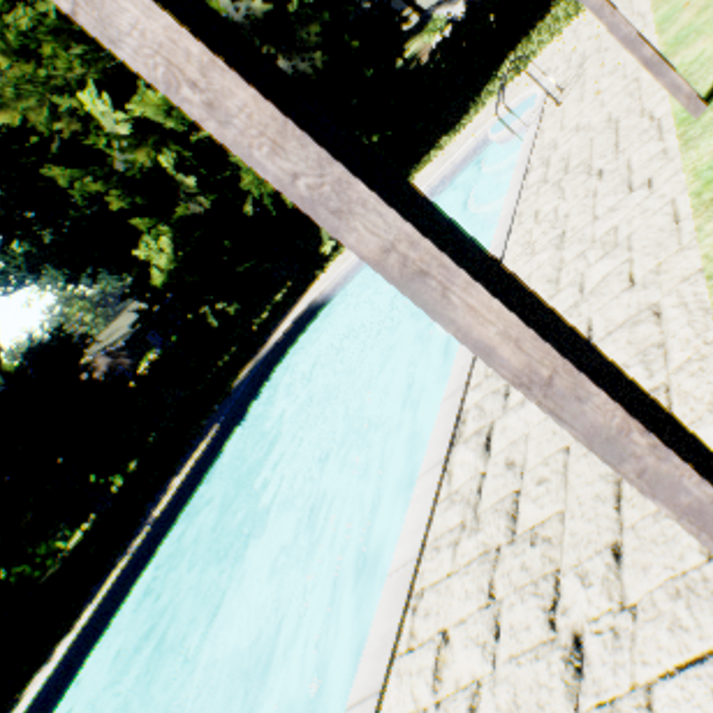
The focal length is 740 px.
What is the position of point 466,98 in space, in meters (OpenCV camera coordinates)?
(3.66, -8.65, 23.55)

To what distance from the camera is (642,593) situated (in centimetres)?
303

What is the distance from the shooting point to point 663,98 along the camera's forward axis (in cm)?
671

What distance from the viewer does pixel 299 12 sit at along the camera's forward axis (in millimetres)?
19535

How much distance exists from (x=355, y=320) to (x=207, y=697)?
28.6 ft

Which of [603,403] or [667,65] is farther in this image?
[667,65]

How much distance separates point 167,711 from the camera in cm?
1418

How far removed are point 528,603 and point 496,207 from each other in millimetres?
10971

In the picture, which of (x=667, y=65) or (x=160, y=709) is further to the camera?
(x=160, y=709)

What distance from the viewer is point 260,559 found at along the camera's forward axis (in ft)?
54.2

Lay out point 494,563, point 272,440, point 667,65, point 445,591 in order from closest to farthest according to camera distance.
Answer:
point 494,563 → point 445,591 → point 667,65 → point 272,440

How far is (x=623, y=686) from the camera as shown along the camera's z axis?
9.34ft

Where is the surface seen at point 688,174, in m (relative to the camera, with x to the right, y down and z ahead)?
(2.50, -1.35, 5.09)

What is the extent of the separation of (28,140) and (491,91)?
1435cm

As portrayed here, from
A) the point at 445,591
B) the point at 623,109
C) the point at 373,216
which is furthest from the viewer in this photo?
the point at 623,109

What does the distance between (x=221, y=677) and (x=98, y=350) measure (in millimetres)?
57592

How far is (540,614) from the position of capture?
354cm

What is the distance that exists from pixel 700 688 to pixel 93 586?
15.4 metres

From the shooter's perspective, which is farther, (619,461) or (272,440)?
(272,440)

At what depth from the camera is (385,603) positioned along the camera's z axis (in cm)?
490

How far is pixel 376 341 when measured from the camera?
1988cm

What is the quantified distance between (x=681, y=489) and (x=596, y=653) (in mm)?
1428

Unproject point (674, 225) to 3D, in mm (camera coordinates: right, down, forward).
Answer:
(2205, -893, 4761)
